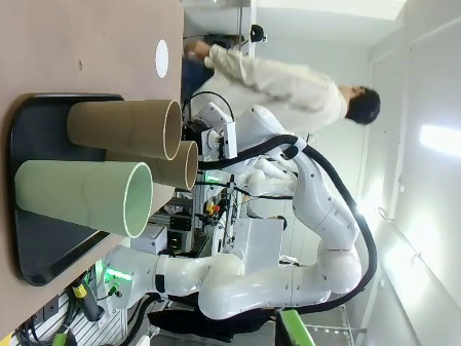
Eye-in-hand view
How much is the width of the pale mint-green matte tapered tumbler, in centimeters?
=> 7.1 cm
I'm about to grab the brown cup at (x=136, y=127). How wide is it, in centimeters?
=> 6.8 cm
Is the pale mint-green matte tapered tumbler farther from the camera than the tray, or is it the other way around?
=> The tray
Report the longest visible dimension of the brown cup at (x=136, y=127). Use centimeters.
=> 16.9 cm
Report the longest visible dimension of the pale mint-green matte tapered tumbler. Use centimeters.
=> 16.7 cm
